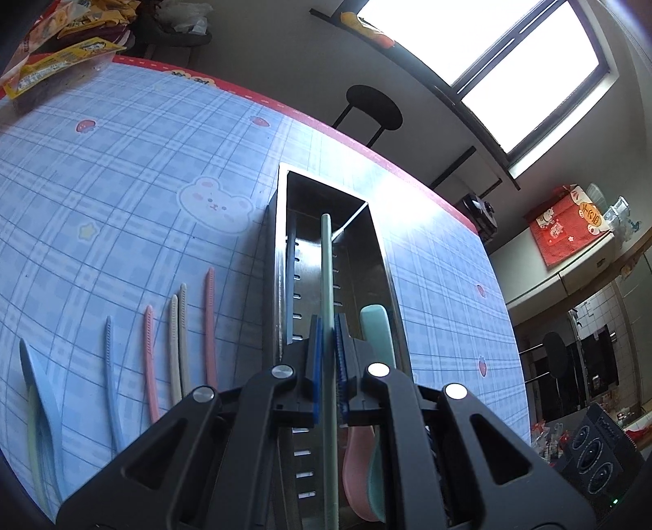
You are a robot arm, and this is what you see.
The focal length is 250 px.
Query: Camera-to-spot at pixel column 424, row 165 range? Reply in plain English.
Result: Maybe 48.0 in.
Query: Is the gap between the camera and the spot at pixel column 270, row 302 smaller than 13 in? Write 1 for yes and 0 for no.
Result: 1
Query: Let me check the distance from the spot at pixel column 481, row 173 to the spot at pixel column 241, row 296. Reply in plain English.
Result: Roughly 60.8 in.
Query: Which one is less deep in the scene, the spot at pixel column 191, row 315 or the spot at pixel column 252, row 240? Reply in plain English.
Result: The spot at pixel column 191, row 315 is closer to the camera.
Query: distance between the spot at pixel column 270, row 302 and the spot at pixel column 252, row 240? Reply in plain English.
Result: They're about 2.5 in apart.
